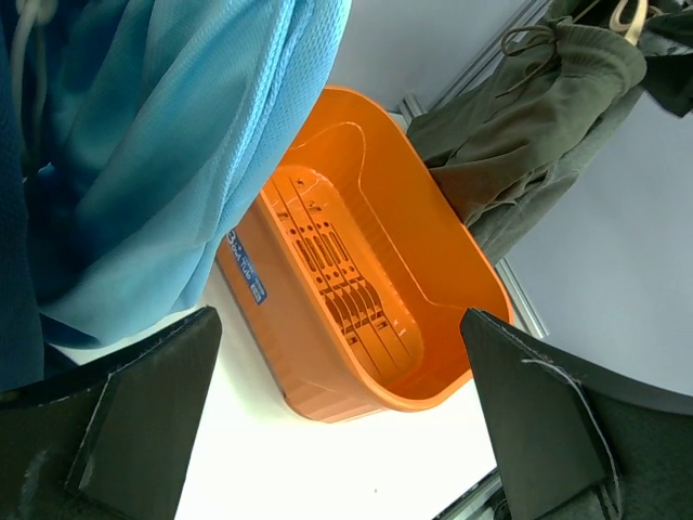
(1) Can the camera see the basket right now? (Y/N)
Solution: Y
